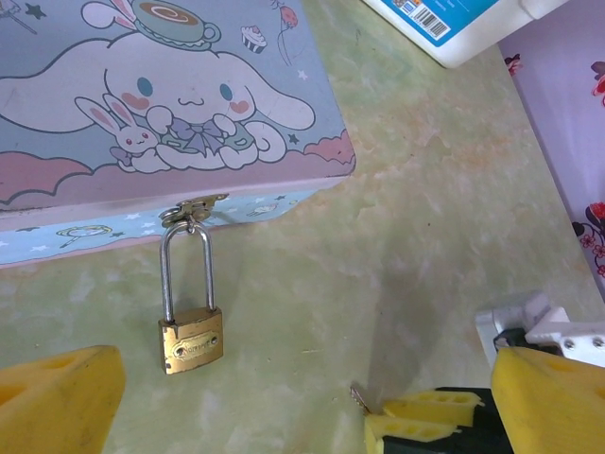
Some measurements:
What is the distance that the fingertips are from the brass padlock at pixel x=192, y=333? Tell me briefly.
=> It measures 99 mm.
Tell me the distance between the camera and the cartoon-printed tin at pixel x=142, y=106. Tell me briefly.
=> About 139 mm.
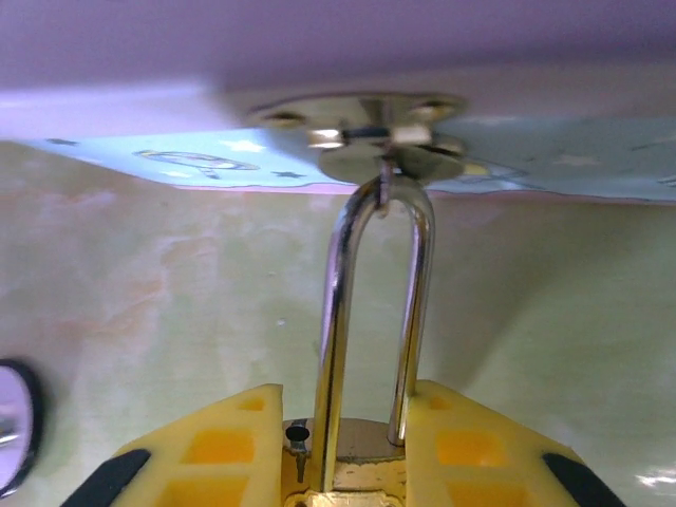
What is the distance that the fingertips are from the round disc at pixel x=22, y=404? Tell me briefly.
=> It measures 118 mm.
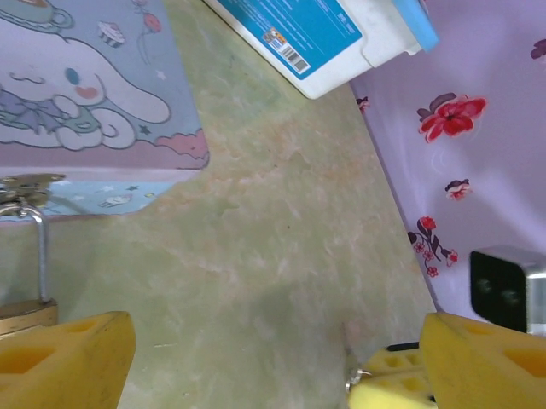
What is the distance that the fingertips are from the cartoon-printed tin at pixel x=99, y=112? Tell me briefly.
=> It measures 120 mm.
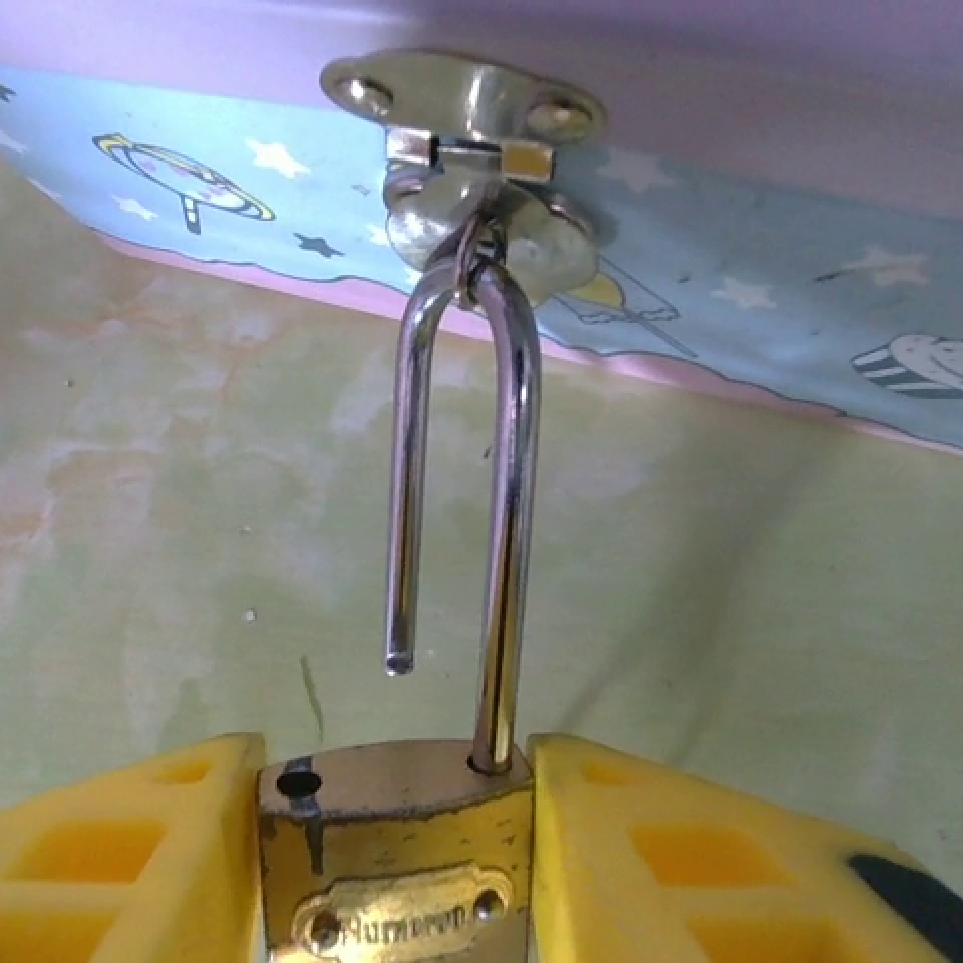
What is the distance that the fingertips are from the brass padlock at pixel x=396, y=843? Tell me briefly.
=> It measures 21 mm.
